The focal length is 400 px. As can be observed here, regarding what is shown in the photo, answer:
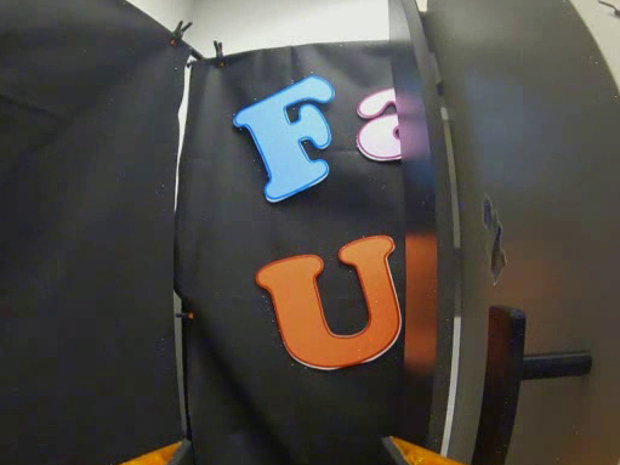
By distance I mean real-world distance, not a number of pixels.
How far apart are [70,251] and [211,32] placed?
1.378 metres

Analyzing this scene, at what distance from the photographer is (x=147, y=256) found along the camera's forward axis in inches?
32.33

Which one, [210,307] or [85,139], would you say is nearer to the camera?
[85,139]

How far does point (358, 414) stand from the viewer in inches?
32.14

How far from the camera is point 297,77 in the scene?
3.165ft

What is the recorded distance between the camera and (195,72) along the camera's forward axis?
1006 mm

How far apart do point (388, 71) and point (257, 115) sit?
0.369 m

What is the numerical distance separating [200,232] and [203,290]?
16.5 cm

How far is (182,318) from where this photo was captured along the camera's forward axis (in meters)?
0.921

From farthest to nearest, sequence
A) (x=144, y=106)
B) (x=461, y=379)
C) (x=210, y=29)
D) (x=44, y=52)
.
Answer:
1. (x=210, y=29)
2. (x=144, y=106)
3. (x=44, y=52)
4. (x=461, y=379)

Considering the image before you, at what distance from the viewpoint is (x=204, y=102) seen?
994 millimetres

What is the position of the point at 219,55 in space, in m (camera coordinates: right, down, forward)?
(-0.252, -0.591, 0.999)

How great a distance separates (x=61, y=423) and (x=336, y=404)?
0.617m

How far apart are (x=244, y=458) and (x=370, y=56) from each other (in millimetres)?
1261

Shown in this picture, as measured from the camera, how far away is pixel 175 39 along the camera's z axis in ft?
2.863

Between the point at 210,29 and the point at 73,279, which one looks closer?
the point at 73,279

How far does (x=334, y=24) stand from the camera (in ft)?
4.557

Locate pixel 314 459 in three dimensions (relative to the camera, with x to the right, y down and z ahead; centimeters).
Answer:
(2.0, 63.7, 81.3)

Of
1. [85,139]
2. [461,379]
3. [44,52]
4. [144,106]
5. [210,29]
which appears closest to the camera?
[461,379]

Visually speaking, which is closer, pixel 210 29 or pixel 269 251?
pixel 269 251

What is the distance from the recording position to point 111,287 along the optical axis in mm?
717

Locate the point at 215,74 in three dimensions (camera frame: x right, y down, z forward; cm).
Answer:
(-26.0, -51.9, 100.6)

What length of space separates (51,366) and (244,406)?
49.7 centimetres
